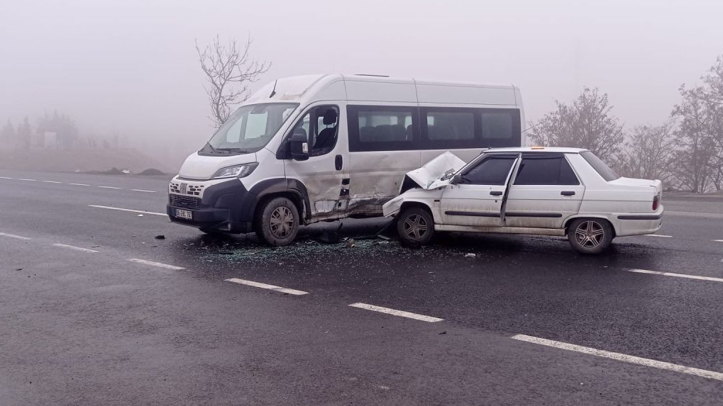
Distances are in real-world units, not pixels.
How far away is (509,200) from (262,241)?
390 cm

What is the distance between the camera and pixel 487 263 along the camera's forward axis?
28.7ft

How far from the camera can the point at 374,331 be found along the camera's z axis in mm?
5711

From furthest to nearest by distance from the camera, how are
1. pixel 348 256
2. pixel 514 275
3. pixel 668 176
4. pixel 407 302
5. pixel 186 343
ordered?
pixel 668 176 > pixel 348 256 > pixel 514 275 > pixel 407 302 > pixel 186 343

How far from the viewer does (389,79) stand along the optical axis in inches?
462

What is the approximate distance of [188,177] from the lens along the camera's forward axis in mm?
10343

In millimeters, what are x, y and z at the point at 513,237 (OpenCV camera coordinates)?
(2659, 609, 11069)

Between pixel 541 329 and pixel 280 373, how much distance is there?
243 cm

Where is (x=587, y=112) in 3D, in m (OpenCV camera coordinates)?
(14.34, -5.76, 39.88)

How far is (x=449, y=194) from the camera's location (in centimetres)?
997

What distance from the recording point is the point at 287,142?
33.6 ft

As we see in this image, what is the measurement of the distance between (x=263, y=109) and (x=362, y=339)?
646 centimetres

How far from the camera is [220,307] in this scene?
659 centimetres

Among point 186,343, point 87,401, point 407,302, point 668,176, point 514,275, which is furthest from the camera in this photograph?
point 668,176

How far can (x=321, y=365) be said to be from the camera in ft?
15.9

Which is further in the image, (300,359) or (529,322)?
(529,322)

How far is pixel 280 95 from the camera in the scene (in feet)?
36.7

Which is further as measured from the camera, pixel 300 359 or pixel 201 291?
pixel 201 291

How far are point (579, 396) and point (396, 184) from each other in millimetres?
7665

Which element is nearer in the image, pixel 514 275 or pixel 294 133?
pixel 514 275

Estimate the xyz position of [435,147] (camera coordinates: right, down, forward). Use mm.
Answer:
(1430, -1076, 12162)

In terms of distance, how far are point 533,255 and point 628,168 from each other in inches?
1525

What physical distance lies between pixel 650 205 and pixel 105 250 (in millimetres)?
8152
